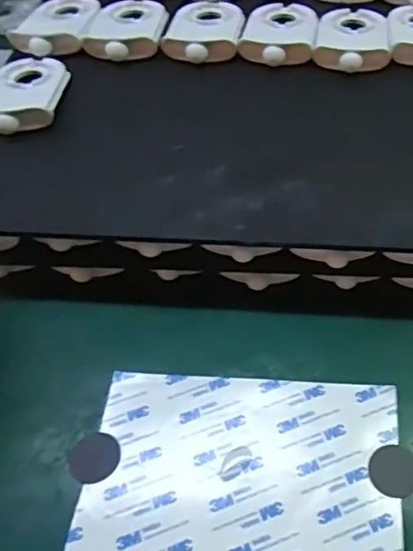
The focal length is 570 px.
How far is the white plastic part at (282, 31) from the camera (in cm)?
46.3
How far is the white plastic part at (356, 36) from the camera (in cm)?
45.6
